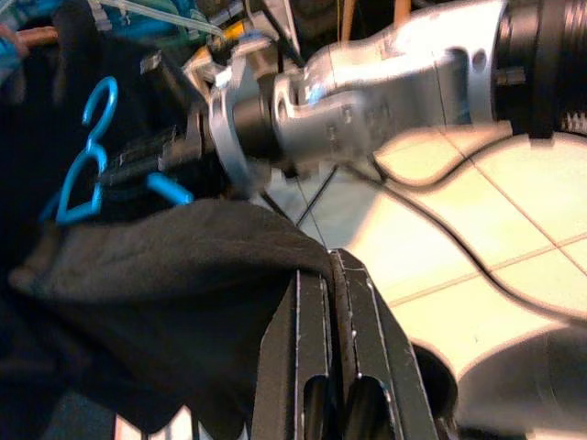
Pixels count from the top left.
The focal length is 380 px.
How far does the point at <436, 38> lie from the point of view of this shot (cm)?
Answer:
18.3
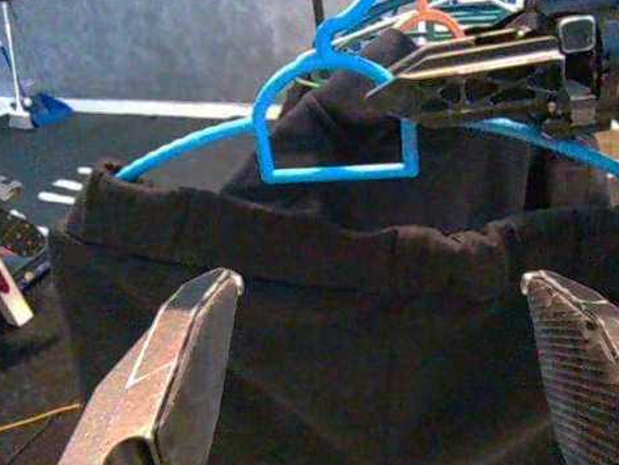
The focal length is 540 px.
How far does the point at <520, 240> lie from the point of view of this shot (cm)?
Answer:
22.8
